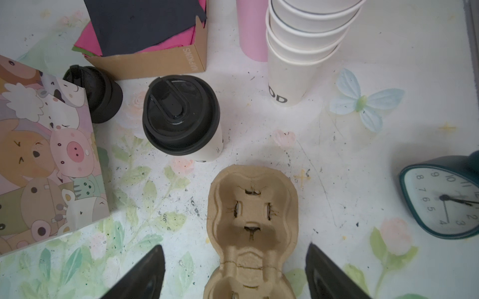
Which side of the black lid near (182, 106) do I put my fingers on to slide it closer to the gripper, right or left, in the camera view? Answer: Left
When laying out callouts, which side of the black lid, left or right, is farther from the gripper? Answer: Left
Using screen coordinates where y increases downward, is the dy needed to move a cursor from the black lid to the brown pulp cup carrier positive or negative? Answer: Positive
